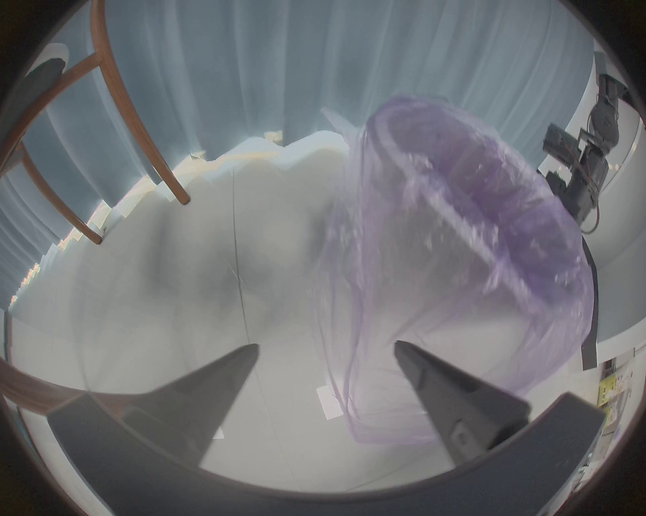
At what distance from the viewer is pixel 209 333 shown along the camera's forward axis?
0.240 m

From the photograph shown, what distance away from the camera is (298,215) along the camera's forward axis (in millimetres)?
364

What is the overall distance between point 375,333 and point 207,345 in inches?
10.90

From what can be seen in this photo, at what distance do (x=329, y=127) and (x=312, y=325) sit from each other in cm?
56.5

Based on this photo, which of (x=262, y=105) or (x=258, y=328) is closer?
(x=258, y=328)

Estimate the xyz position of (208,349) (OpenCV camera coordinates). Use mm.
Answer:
(-185, 145, 229)

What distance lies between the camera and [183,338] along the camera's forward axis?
228 mm

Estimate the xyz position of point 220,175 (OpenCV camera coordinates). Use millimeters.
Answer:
(-284, -233, 411)

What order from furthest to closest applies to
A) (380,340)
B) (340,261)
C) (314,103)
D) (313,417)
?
1. (314,103)
2. (340,261)
3. (380,340)
4. (313,417)

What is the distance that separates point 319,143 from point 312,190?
243mm

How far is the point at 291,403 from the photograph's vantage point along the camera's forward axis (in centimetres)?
20.9

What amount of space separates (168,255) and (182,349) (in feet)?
0.642

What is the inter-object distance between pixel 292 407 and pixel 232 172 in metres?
0.547

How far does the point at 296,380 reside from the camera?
226 millimetres

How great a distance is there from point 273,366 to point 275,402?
57 mm

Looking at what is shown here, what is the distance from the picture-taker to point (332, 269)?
315mm

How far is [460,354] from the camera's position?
0.253m

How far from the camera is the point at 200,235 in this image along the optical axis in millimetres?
320

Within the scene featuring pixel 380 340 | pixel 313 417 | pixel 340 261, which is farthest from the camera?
pixel 340 261

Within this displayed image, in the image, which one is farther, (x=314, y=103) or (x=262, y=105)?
(x=314, y=103)

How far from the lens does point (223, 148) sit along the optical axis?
382 millimetres

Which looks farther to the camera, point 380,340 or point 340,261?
point 340,261

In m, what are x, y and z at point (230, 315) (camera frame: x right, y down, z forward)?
(-0.153, 0.094, 0.259)
